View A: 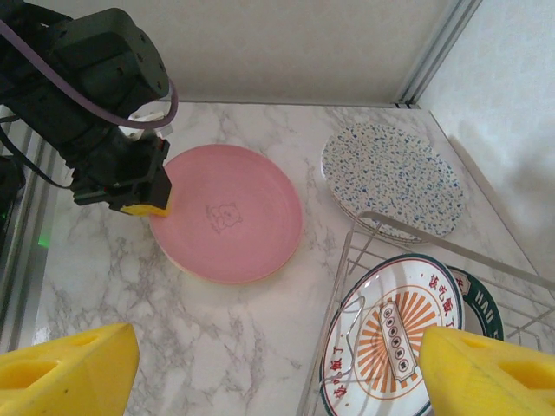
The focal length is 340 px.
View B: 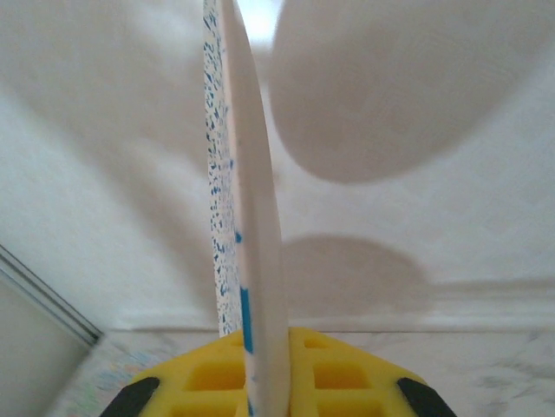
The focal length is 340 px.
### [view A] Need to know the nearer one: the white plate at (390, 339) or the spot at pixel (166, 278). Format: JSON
{"result": "white plate at (390, 339)"}

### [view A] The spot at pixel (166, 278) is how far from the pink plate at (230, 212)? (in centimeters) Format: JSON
{"result_cm": 12}

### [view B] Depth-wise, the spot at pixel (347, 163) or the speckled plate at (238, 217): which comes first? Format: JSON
{"result": "speckled plate at (238, 217)"}

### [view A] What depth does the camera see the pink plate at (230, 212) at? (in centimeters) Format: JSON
{"result_cm": 47}

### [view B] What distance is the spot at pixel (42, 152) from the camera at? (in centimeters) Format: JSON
{"result_cm": 46}

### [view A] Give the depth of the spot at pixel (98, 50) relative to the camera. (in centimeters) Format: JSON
{"result_cm": 25}

